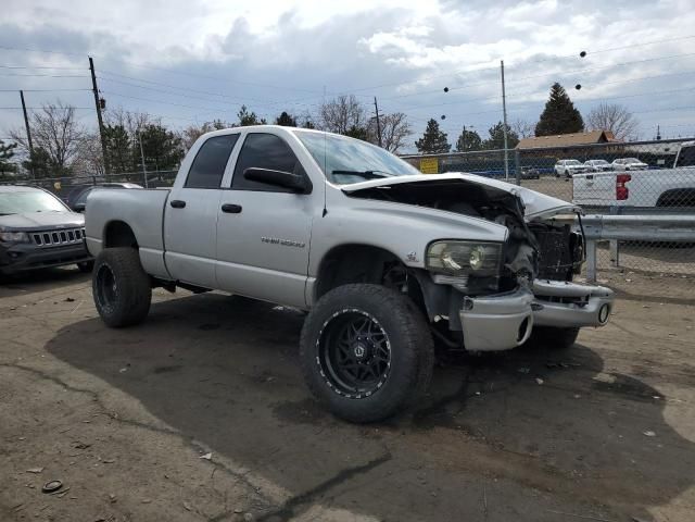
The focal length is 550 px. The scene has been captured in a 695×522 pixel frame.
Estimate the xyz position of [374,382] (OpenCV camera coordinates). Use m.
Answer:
(0.17, 0.78, 3.53)

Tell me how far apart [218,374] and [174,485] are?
65.0 inches

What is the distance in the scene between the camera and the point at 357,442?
3293 mm

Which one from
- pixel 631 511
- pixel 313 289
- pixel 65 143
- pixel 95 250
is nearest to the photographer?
pixel 631 511

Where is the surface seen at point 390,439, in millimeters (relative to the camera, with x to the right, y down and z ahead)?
(258, 1073, 3309)

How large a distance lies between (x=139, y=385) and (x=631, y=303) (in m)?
5.57

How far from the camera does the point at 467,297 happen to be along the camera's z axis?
334 cm

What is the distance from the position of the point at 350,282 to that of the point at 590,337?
265cm

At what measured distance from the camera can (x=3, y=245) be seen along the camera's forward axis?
8625 millimetres

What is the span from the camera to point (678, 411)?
3.64 metres

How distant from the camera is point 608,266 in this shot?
8.61 metres

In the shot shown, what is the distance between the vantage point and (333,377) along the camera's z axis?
362cm

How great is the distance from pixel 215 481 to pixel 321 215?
1.87 metres

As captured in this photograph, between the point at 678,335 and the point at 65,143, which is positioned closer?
the point at 678,335

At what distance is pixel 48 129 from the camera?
183 ft

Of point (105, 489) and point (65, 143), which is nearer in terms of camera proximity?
point (105, 489)

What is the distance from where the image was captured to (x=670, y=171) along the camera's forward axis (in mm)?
9539

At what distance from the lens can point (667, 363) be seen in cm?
455

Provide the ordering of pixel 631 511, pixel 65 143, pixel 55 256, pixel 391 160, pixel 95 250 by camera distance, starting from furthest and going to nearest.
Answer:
pixel 65 143
pixel 55 256
pixel 95 250
pixel 391 160
pixel 631 511

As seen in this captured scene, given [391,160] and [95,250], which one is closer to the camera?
[391,160]

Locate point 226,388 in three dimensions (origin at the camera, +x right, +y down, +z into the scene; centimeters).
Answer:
(-92, 97, 418)

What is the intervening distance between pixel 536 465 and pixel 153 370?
3.09m

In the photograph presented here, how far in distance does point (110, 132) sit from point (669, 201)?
36.7 metres
